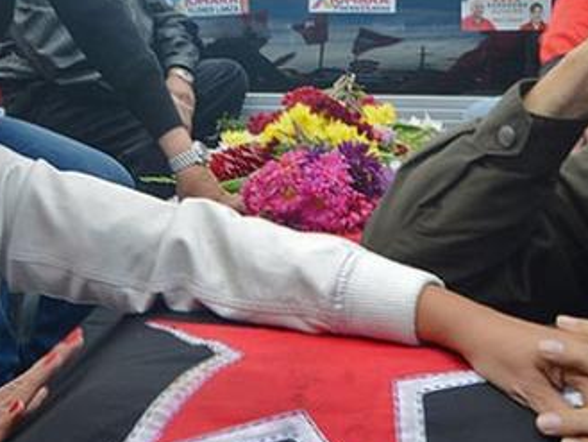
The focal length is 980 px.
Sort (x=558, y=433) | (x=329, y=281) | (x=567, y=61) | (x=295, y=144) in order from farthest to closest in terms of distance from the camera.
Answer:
(x=295, y=144), (x=567, y=61), (x=329, y=281), (x=558, y=433)

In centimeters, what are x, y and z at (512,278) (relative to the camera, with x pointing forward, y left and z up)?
(189, -42, -11)

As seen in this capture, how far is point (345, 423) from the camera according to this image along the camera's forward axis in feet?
4.27

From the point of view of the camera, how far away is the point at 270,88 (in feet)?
16.1

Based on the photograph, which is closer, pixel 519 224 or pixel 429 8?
pixel 519 224

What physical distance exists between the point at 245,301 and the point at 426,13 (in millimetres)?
3393

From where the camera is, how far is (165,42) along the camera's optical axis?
4.32 meters

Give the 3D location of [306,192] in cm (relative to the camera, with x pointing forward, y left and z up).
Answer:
(292, -4, 9)

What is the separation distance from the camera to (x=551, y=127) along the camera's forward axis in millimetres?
1757

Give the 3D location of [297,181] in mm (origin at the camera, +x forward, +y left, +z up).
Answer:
(2962, -13, 121)

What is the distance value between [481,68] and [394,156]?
1.41 m

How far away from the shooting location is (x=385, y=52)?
478 centimetres

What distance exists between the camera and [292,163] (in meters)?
3.05

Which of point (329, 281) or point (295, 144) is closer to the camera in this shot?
point (329, 281)

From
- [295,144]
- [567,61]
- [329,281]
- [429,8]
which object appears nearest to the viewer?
[329,281]

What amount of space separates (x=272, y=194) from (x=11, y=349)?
3.40 feet

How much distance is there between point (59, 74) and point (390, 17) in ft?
5.61

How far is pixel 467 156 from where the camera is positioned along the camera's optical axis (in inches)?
71.9

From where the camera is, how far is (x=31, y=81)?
3920 millimetres

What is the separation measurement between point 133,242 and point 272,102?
3208 millimetres

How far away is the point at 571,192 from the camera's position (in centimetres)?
186

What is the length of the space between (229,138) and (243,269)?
207cm

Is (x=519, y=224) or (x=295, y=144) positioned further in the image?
(x=295, y=144)
